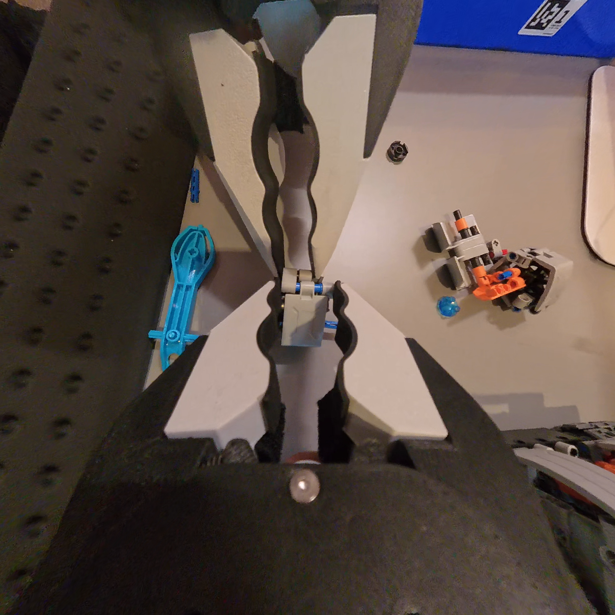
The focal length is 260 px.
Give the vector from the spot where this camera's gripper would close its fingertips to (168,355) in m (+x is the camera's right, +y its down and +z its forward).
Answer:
(-0.085, 0.044, 0.004)

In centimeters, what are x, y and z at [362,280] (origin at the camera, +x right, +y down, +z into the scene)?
(4.1, -2.1, 19.3)

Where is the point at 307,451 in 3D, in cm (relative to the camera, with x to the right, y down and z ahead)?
(0.0, 9.3, 16.7)

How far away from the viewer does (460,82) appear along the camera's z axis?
0.242 meters

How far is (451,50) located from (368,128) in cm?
25.5

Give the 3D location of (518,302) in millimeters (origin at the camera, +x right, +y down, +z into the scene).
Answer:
(154, -4, 188)

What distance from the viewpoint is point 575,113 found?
26.0 cm

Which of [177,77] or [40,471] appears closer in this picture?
[177,77]

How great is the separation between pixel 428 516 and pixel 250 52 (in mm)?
149

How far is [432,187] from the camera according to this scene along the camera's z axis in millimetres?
218

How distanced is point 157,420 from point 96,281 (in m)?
0.121

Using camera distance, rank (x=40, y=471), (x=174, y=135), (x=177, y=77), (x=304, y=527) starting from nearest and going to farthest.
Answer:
(x=304, y=527), (x=177, y=77), (x=40, y=471), (x=174, y=135)

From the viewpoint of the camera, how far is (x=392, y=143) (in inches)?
8.34

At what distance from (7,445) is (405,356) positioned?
188mm

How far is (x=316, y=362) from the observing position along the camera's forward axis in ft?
0.584

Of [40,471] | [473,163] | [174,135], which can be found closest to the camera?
[40,471]

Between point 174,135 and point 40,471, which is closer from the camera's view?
point 40,471

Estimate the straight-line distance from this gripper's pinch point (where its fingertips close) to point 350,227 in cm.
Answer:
7.4

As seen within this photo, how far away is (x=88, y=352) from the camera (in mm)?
138

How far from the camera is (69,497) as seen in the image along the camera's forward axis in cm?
12.6

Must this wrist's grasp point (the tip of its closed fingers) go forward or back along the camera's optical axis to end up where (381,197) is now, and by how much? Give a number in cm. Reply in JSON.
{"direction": "forward", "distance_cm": 5.5}

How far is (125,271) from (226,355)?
0.354 ft

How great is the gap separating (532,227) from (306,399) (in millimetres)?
246

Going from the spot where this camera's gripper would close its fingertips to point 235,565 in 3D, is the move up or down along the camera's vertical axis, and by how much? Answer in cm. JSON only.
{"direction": "down", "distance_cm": 5.5}

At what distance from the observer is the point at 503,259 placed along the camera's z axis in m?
0.197

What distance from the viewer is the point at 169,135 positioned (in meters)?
0.168

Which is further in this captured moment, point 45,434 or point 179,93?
point 45,434
